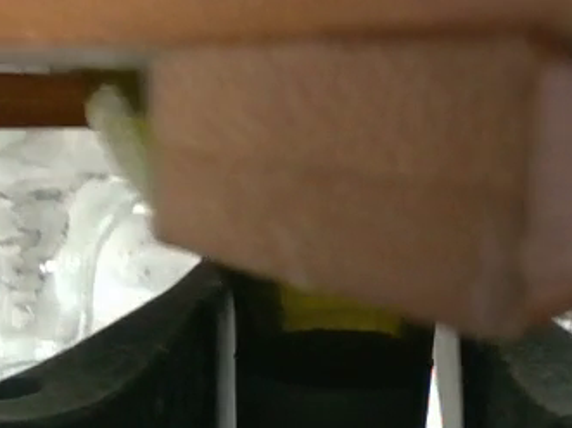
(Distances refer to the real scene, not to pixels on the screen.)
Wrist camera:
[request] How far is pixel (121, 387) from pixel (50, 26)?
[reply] 39 millimeters.
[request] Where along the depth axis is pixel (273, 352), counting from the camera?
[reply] 113 millimeters.
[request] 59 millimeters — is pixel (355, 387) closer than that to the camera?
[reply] No.
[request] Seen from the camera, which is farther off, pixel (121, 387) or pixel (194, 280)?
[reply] Pixel (194, 280).
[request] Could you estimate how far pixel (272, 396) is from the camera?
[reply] 112 millimeters.
